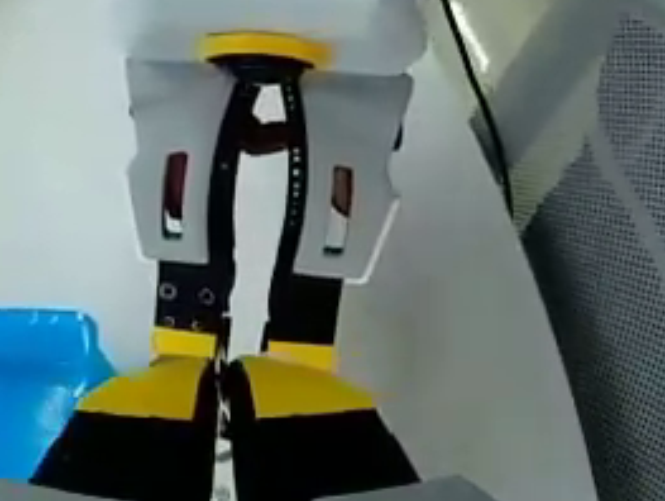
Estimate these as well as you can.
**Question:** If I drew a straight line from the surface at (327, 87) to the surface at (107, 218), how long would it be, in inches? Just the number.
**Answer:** 8.4

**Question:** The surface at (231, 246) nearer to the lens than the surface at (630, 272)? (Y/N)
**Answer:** Y

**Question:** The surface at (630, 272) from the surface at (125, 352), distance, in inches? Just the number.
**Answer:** 11.4

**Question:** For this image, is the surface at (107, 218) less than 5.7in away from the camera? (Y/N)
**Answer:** N

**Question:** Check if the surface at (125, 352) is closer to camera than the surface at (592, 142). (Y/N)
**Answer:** Y

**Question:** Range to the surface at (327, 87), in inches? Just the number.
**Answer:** 5.8

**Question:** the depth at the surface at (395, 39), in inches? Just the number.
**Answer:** 4.2

